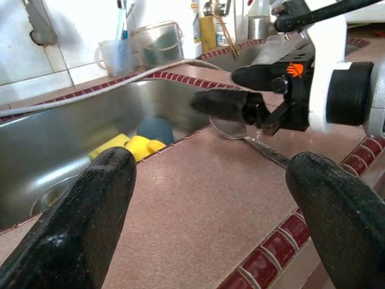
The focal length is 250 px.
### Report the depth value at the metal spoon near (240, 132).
27.0 cm

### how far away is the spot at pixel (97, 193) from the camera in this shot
6.8 cm

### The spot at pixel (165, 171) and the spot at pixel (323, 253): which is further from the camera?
The spot at pixel (165, 171)

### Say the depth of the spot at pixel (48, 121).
46.8 cm

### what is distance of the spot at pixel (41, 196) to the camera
42.2 cm

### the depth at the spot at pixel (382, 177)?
27.5 cm

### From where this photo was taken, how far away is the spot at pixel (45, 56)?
50.7 cm

